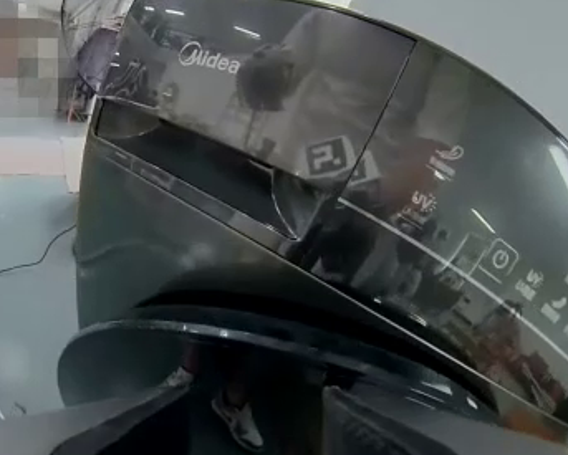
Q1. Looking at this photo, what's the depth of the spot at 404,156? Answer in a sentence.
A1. It's about 12.1 cm away.

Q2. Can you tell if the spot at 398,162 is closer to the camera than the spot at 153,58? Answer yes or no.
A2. Yes.

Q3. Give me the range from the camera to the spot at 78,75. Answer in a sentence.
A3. I'd estimate 284.6 cm.

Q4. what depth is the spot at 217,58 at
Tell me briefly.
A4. Around 13.8 cm.

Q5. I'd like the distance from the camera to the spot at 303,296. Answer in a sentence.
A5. It's 14.9 cm away.

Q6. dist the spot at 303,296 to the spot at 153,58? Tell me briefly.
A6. About 19.7 cm, straight-line.

